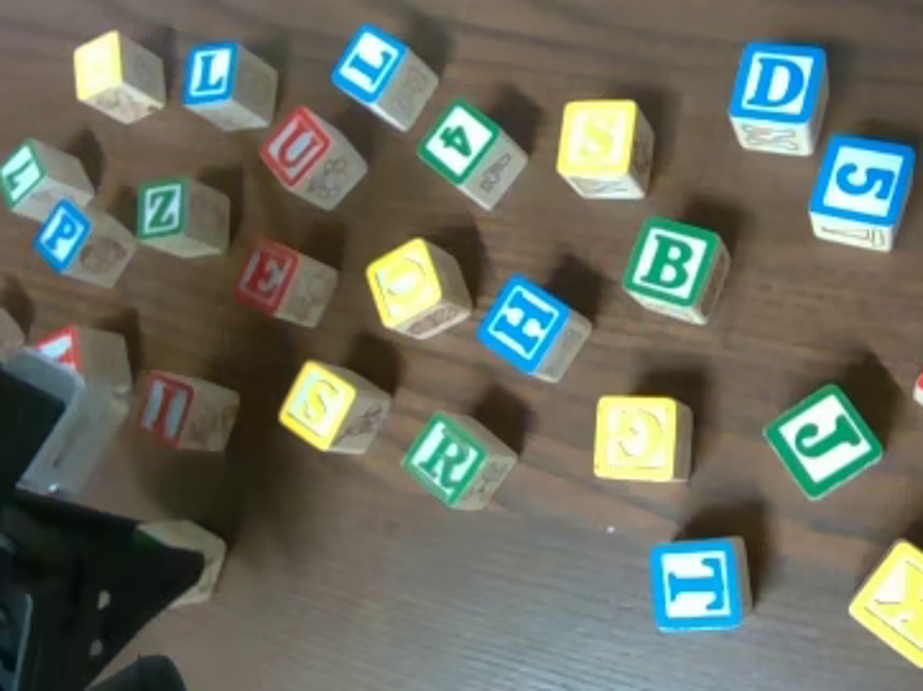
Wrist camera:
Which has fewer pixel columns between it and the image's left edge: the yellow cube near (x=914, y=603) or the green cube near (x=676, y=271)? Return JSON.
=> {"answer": "the green cube"}
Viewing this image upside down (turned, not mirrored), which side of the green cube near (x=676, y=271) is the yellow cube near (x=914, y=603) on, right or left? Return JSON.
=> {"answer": "left"}
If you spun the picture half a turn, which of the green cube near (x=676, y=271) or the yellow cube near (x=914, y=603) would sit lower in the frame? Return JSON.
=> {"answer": "the green cube"}
